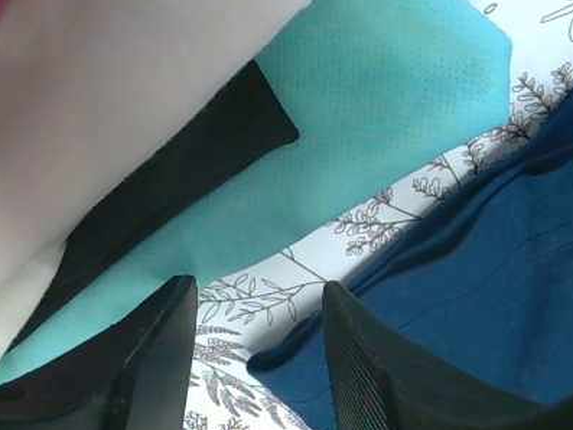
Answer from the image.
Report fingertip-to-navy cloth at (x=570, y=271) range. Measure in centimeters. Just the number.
9.4
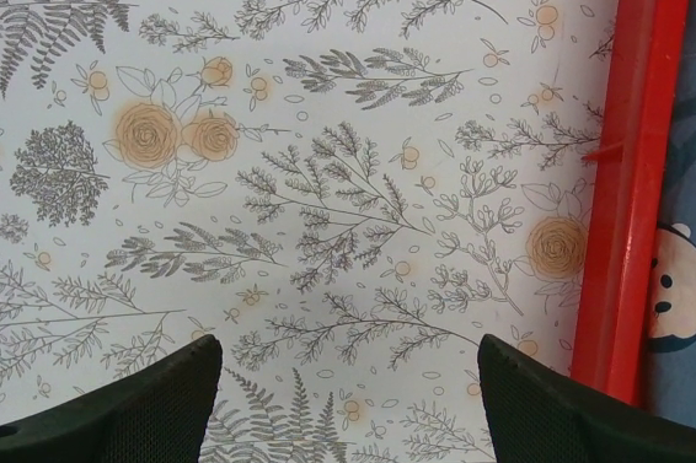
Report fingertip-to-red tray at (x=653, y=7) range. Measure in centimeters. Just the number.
20.8
